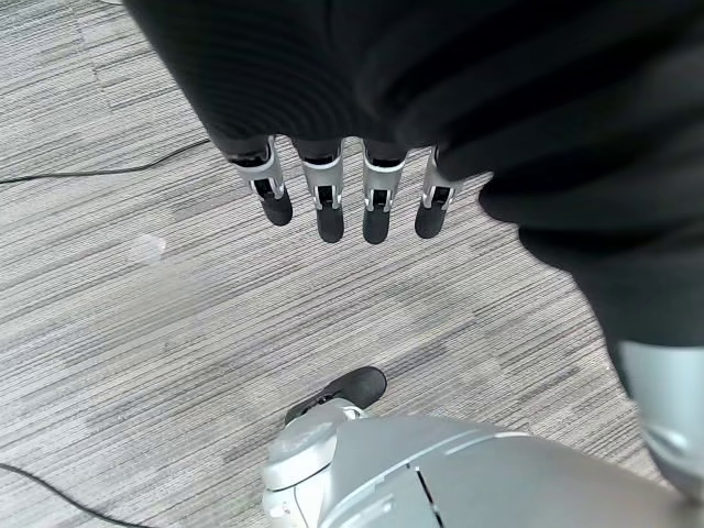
depth at point (184, 407) ... 54.7 centimeters
farther of point (546, 134) and point (144, 358) ... point (144, 358)
point (657, 326) to point (184, 407) dist ... 61.4 centimeters
